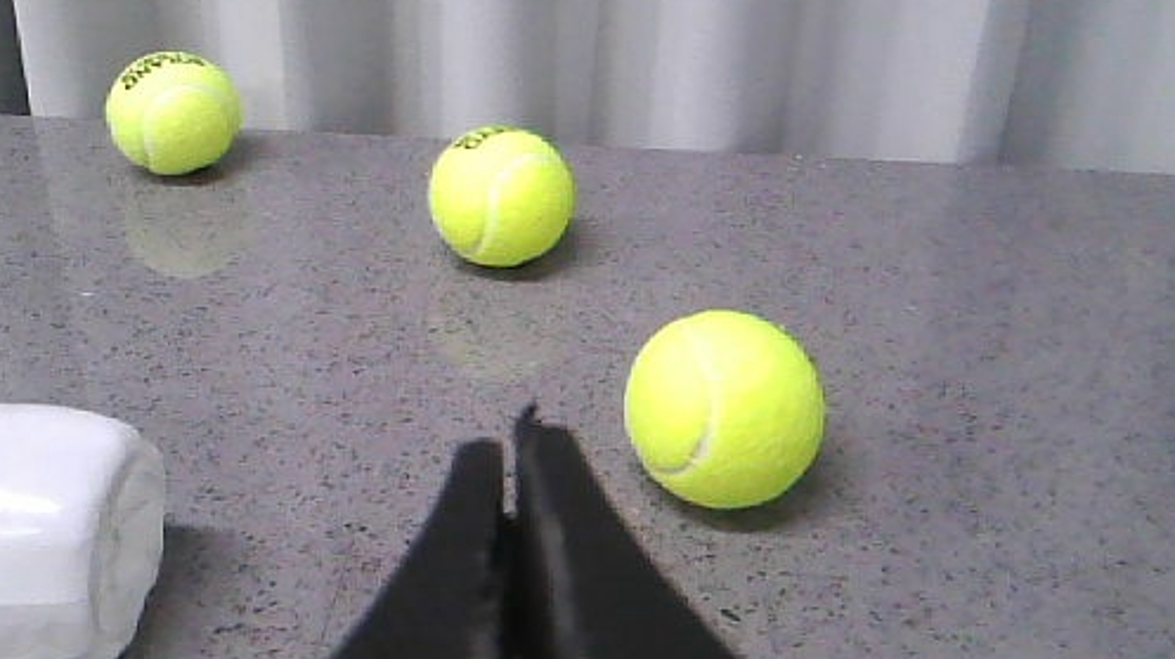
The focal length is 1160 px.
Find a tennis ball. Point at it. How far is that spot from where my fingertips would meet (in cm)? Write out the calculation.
Where the fingertips would meet: at (525, 521), depth ~ 11.7 cm
Tennis ball: at (722, 393), depth ~ 37.4 cm
Ahead = object depth - fingertip depth = 37.4 - 11.7 = 25.7 cm
Right of the fingertips ~ 7.0 cm
Down from the fingertips ~ 3.0 cm
Distance = sqrt(ahead**2 + right**2 + down**2) = sqrt(25.7**2 + 7.0**2 + 3.0**2) = 26.8 cm
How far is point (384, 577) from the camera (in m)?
0.373
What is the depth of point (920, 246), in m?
0.581
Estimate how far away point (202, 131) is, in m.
0.611
